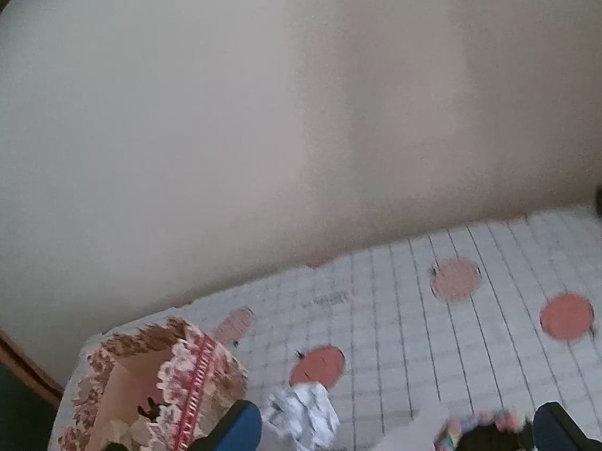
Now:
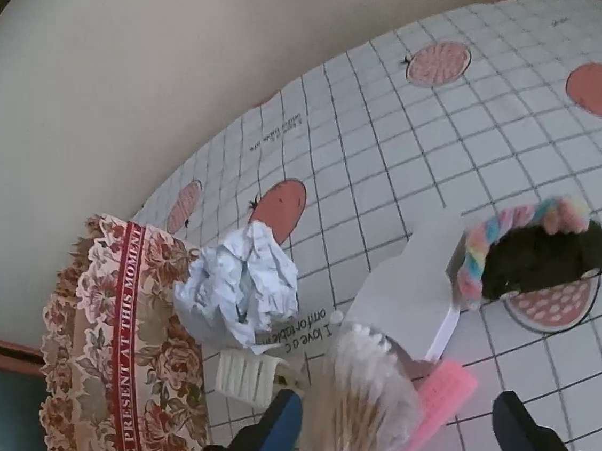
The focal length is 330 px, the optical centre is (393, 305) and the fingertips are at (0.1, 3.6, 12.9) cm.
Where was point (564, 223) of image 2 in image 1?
[508, 425]
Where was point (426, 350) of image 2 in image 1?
out of view
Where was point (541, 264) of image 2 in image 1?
[492, 445]
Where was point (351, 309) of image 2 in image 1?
out of view
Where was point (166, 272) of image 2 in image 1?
[224, 384]
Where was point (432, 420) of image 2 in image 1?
out of view
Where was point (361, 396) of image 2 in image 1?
out of view
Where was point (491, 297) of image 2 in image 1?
out of view
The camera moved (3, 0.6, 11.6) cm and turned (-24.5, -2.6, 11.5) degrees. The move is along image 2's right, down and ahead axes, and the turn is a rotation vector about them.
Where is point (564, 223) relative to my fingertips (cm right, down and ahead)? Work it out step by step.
In image 1: (508, 425)
Lens distortion: too large to triangulate
Depth by eye ≈ 13.4 cm
Right of the camera ≈ 7.9 cm
Down from the camera ≈ -3.8 cm
Offset = (right, down, depth) - fingertips = (7.9, -3.8, 13.4) - (0.1, 3.6, 12.9) = (7.8, -7.4, 0.5) cm
Would closing now pinch that exact spot? no
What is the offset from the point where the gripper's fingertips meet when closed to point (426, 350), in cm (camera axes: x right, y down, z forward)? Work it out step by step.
In image 1: out of view, so can't triangulate
Depth by eye ≈ 16.2 cm
Right of the camera = (x - centre x) * depth / focal length = (426 - 393) * 16.2 / 330 = 1.6 cm
Down from the camera = (y - centre y) * depth / focal length = (350 - 305) * 16.2 / 330 = 2.2 cm
Offset = (right, down, depth) - fingertips = (1.6, 2.2, 16.2) - (0.1, 3.6, 12.9) = (1.5, -1.4, 3.3) cm
Would closing now pinch that exact spot? no
